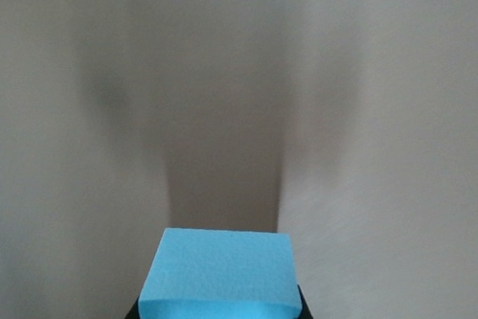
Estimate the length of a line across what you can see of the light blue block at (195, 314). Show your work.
Actual span ~ 5.3 cm
Edge pixels: (140, 314), (296, 316)
Span in the image = sqrt((296 - 140)**2 + (316 - 314)**2) = 156 px
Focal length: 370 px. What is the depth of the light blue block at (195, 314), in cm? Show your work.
Depth = focal length * actual span / span in the image = 370 * 5.3 / 156 = 12.6 cm
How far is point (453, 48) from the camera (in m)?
0.179
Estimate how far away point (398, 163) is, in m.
0.196
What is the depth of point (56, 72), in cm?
20.0
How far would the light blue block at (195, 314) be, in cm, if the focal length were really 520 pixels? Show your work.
Depth = focal length * actual span / span in the image = 520 * 5.3 / 156 = 17.7 cm
